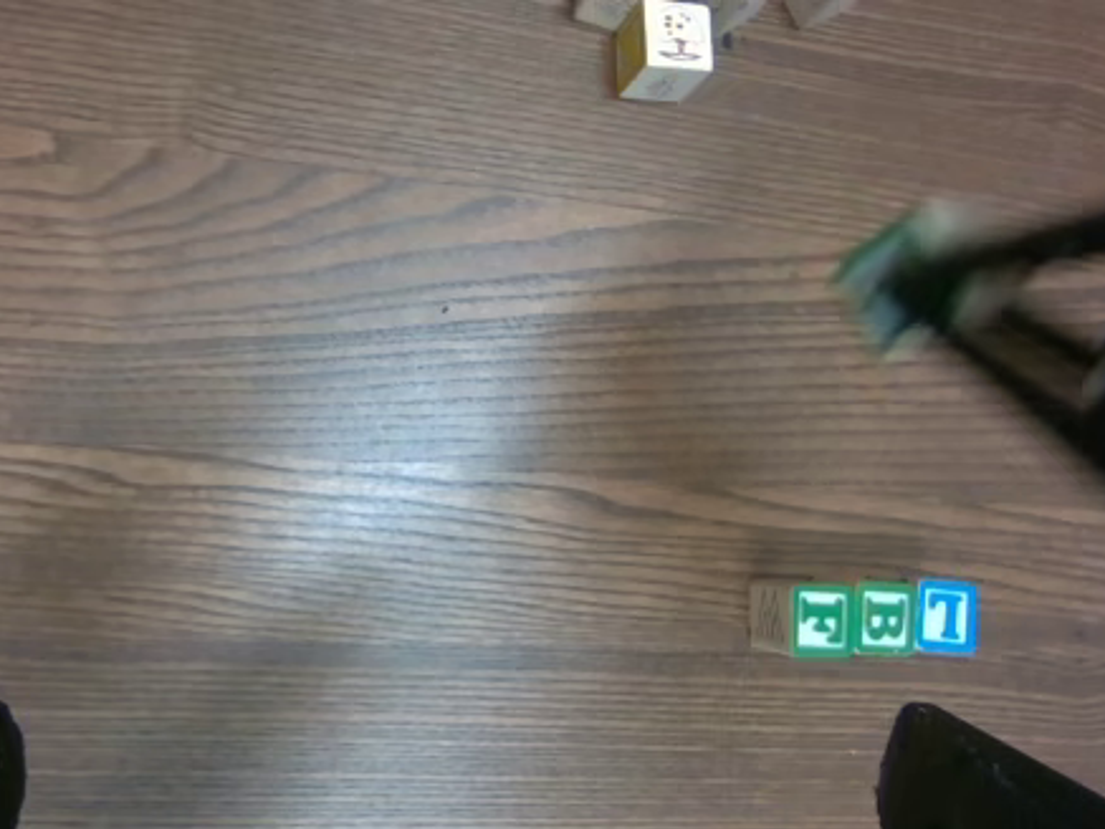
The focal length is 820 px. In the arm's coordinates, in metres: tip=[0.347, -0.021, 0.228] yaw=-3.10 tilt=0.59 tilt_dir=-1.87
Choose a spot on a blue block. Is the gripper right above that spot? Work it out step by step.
Blue block: at (949, 597)
Going straight down, the gripper lands at: (303, 595)
Gap right in the picture ≈ 0.263 m
Gap up in the picture ≈ 0.000 m
Picture right, in the arm's axes = (cos(yaw), sin(yaw)) = (cos(-3.10), sin(-3.10)) = (-0.999, -0.042)
Picture up, in the arm's axes = (-sin(yaw), cos(yaw)) = (0.042, -0.999)
Move = gap right × picture right + gap up × picture up = 0.263 × (-0.999, -0.042) + 0.000 × (0.042, -0.999) = (-0.263, -0.011) m
New position = tip + move = (0.347, -0.021) + (-0.263, -0.011) = (0.084, -0.032) m
Length of the move = √((-0.263)² + (-0.011)²) = 0.263 m
Lined up (within 0.02 m)? 0.263 ≥ 0.02, so no
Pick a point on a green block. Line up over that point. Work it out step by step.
Green block: at (820, 623)
Going straight down, the gripper lands at: (303, 595)
Gap right in the picture ≈ 0.209 m
Gap up in the picture ≈ -0.011 m
Picture right, in the arm's axes = (cos(yaw), sin(yaw)) = (cos(-3.10), sin(-3.10)) = (-0.999, -0.042)
Picture up, in the arm's axes = (-sin(yaw), cos(yaw)) = (0.042, -0.999)
Move = gap right × picture right + gap up × picture up = 0.209 × (-0.999, -0.042) + (-0.011) × (0.042, -0.999) = (-0.209, 0.002) m
New position = tip + move = (0.347, -0.021) + (-0.209, 0.002) = (0.138, -0.019) m
Length of the move = √((-0.209)² + 0.002²) = 0.209 m
Lined up to begin with (within 0.02 m)? 0.209 ≥ 0.02, so no
